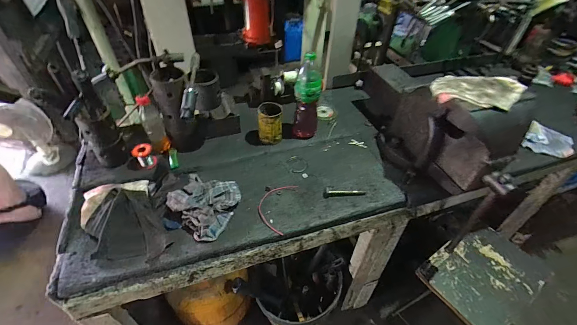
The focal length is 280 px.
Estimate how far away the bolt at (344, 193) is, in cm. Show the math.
Opposite edges: (323, 192), (366, 192)
Physical size ≈ 12.0 cm
Size in the image = 366 − 323 = 43 px
Depth = focal length × physical size / size in the image = 280 × 12.0 / 43 = 78.1 cm
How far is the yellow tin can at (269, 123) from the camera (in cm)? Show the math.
Opposite edges: (269, 101), (269, 144)
Physical size ≈ 13.7 cm
Size in the image = 144 − 101 = 43 px
Depth = focal length × physical size / size in the image = 280 × 13.7 / 43 = 89.2 cm
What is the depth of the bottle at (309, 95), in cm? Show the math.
Opposite edges: (309, 52), (305, 139)
Physical size ≈ 26.9 cm
Size in the image = √((309 − 305)² + (139 − 52)²) = 87 px
Depth = focal length × physical size / size in the image = 280 × 26.9 / 87 = 86.6 cm
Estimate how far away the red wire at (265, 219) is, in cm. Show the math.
Opposite edges: (294, 185), (279, 235)
Physical size ≈ 13.9 cm
Size in the image = √((294 − 279)² + (235 − 185)²) = 52 px
Depth = focal length × physical size / size in the image = 280 × 13.9 / 52 = 74.8 cm
